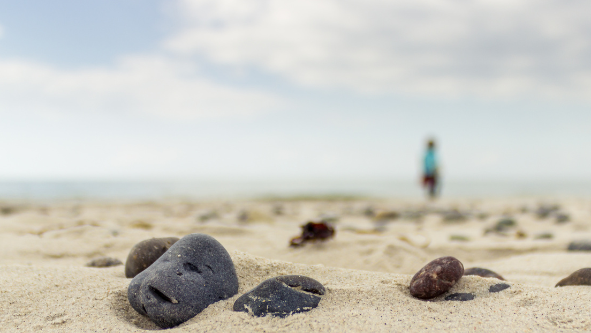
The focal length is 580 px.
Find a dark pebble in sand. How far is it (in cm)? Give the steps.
Location: (184, 281)
Edge pixels: (135, 308), (230, 256)
Span in pixels = √((230 - 135)² + (308 - 256)²) = 108 px
True span ≈ 6.1 cm
Depth = focal length · true span / span in pixels = 580 · 6.1 / 108 = 32.8 cm
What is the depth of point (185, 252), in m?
0.337
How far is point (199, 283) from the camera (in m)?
0.328
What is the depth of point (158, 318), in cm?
31.1
